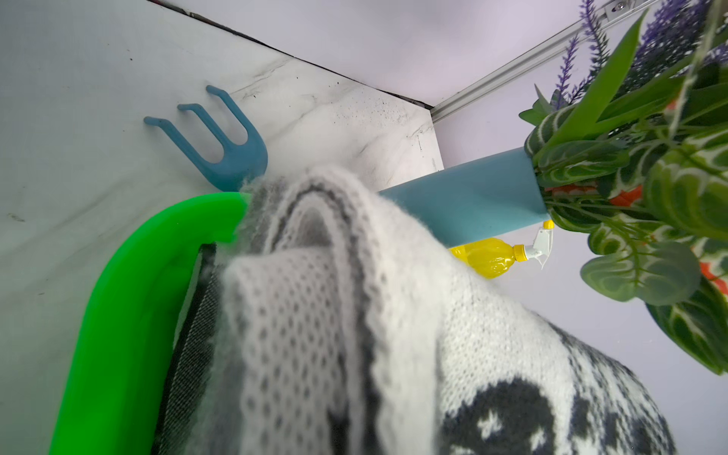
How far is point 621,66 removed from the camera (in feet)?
0.536

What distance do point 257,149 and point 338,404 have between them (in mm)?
252

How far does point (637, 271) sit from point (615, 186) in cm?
6.0

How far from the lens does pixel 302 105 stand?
331mm

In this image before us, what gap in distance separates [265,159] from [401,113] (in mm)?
360

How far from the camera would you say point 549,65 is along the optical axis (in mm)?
548

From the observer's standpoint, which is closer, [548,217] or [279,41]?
[548,217]

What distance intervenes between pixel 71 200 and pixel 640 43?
37.7cm

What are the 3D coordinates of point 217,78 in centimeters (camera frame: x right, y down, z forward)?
(-14.3, -13.7, 25.5)

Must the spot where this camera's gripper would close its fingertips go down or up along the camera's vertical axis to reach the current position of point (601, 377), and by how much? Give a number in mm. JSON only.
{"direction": "down", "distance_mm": 27}

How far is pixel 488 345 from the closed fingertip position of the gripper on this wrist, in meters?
0.050

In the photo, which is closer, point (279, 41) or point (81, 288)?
point (81, 288)

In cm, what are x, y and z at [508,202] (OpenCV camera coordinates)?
(13.7, -1.9, 23.6)

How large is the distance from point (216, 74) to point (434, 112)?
0.539 meters

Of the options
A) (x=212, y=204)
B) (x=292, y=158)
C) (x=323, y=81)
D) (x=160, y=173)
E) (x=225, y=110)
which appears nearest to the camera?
(x=212, y=204)

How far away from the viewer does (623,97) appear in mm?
176

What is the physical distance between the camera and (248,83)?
0.919 feet

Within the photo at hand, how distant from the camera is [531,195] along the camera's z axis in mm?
226

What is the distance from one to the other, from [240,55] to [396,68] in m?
0.257

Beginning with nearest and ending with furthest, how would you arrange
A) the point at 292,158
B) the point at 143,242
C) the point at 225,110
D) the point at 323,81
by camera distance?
the point at 143,242
the point at 225,110
the point at 292,158
the point at 323,81

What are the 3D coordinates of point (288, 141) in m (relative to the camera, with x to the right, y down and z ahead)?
(-0.085, -0.092, 0.303)

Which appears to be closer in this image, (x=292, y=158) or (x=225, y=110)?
(x=225, y=110)

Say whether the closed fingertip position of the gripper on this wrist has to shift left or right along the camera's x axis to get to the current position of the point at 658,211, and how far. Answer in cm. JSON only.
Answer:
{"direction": "right", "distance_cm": 18.2}

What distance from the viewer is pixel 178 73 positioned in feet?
0.751

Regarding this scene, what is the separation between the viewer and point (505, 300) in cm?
11.9

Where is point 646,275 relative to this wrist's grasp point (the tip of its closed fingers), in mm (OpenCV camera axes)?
(169, -22, 55)

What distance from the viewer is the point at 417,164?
539mm
